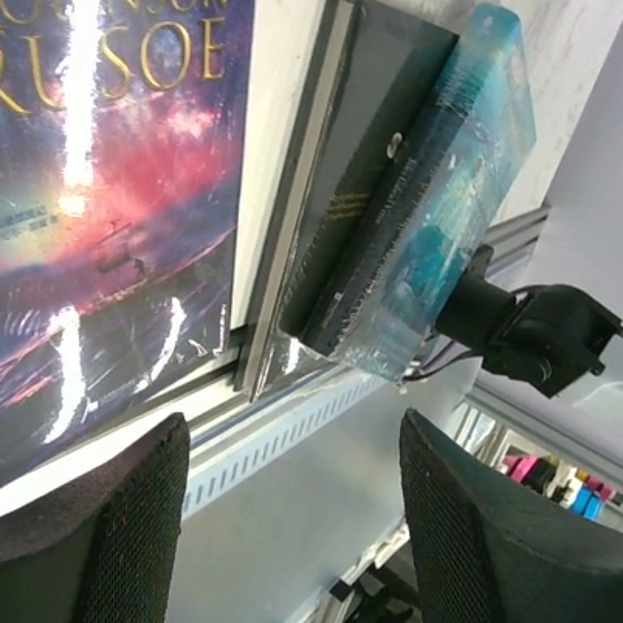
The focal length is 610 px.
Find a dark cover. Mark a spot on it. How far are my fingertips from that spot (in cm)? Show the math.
Where the fingertips would meet: at (290, 420), depth ≈ 14.9 cm
Dark cover: at (397, 53), depth ≈ 30.5 cm
Ahead = object depth - fingertip depth = 30.5 - 14.9 = 15.6 cm
Right of the fingertips ≈ 5.2 cm
Down from the fingertips ≈ -16.5 cm
Straight-line distance = sqrt(ahead^2 + right^2 + down^2) = sqrt(15.6^2 + 5.2^2 + (-16.5)^2) = 23.3 cm
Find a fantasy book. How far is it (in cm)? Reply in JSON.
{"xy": [17, 154], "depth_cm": 17.1}
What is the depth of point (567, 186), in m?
0.762
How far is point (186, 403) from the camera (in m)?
0.338
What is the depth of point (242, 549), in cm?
50.3
